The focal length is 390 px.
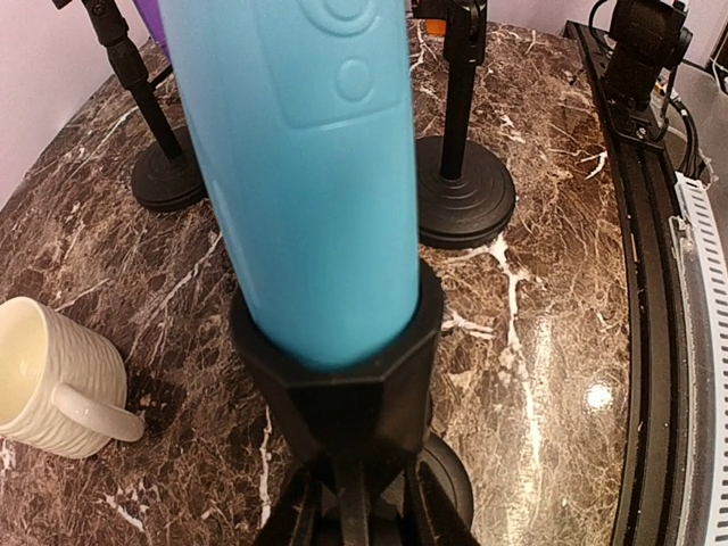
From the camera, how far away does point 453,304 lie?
0.857 feet

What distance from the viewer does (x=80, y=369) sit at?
198 millimetres

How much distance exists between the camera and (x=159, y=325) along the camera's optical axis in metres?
0.27

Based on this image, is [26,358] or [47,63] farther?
[47,63]

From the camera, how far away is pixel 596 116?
35.3cm

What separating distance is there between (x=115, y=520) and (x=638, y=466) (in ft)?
1.18

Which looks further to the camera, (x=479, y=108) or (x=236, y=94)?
(x=479, y=108)

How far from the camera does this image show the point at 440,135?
32.3 centimetres

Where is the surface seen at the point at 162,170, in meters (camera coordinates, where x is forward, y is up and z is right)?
(0.328, 0.098, -0.181)

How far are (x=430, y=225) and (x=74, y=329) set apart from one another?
259 millimetres

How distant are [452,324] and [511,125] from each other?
0.22 meters

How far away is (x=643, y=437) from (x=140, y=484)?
13.64 inches

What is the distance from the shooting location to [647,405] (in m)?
0.21

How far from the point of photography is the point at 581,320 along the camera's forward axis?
0.807ft

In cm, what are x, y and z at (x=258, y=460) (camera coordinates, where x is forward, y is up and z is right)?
(22.0, -11.5, -6.0)

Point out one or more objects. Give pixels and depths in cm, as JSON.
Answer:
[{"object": "post", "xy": [350, 501], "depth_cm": 6.9}]

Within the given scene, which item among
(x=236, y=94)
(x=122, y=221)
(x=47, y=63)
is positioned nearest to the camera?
(x=236, y=94)

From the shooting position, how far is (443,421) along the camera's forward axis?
0.735ft
